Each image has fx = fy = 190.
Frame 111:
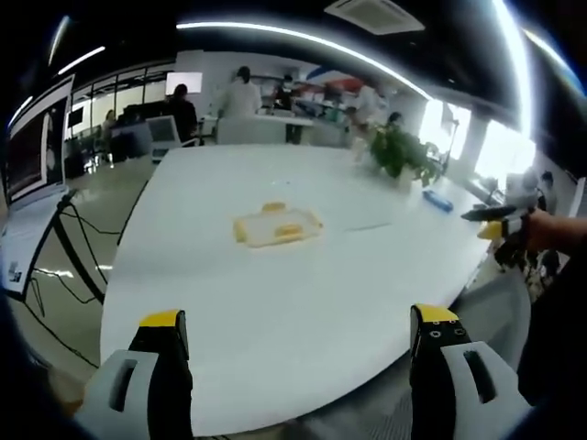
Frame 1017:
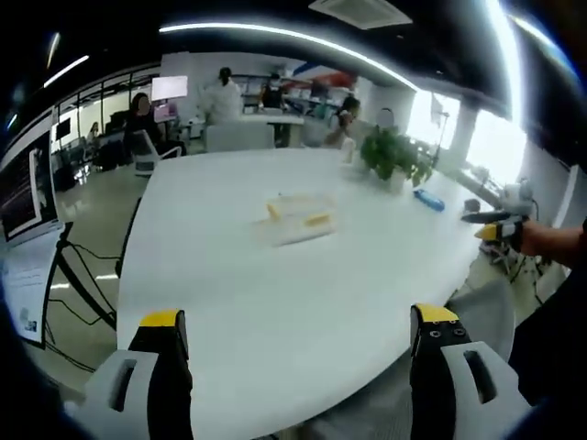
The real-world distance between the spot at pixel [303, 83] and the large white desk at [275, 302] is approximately 5.90 m.
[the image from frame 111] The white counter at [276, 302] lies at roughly 0.28 m from the camera.
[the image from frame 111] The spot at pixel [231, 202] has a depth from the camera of 0.51 m.
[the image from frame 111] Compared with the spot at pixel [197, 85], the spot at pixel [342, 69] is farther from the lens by 2.39 m.
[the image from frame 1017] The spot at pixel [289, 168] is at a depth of 0.92 m.
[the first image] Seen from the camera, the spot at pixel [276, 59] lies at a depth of 3.87 m.
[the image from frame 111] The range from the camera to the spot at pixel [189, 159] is 0.78 m.
